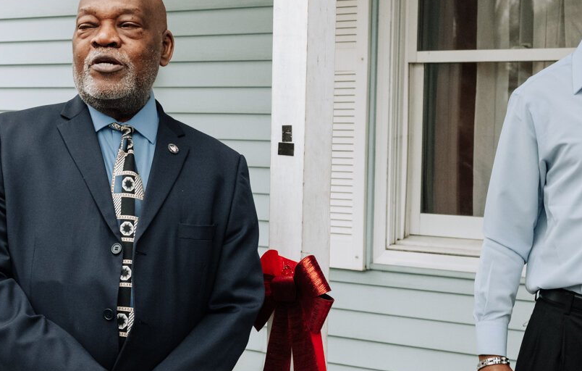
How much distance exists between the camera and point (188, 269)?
2.23m

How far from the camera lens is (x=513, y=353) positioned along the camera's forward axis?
4.45 metres

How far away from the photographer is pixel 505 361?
2.54m

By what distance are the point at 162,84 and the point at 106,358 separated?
3489 mm

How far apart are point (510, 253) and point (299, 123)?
1.95 ft

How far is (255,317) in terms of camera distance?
7.56ft

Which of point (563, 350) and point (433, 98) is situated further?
point (433, 98)

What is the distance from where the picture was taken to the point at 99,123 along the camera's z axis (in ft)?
7.58

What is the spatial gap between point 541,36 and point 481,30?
27 cm

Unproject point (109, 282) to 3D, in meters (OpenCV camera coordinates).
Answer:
(-0.35, 0.19, 2.16)

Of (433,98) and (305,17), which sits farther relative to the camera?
(433,98)

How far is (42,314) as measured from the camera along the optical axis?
2.16 metres

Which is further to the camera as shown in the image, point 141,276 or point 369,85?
point 369,85

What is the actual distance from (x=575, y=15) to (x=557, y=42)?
123 mm

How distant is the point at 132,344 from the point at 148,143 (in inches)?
16.9

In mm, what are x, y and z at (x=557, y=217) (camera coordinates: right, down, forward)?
(598, 71, 2514)

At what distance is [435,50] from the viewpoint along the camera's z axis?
4776mm

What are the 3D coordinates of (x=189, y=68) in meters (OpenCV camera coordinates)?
(-0.49, -0.56, 5.44)

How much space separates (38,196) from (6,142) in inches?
5.2

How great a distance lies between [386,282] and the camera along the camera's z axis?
475cm

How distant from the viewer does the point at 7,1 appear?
631 centimetres
